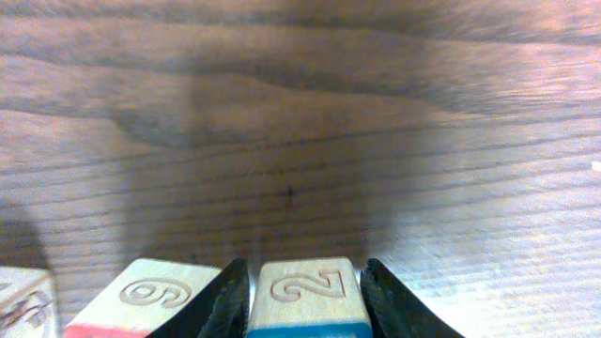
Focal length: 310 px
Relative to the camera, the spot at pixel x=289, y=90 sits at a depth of 0.089m.
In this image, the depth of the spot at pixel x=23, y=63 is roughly 0.086m.
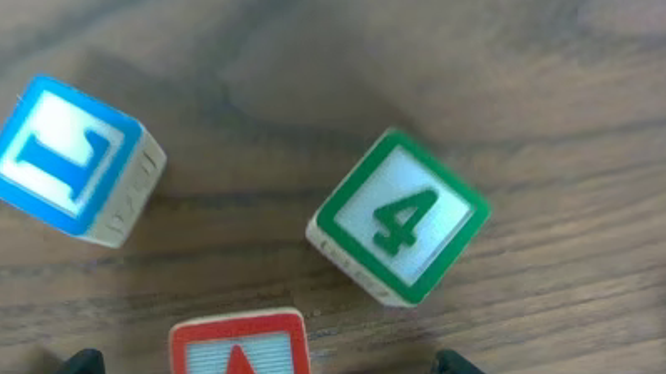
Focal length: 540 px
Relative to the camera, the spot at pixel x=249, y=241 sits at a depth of 0.150m.
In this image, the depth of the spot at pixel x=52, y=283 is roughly 0.141m.
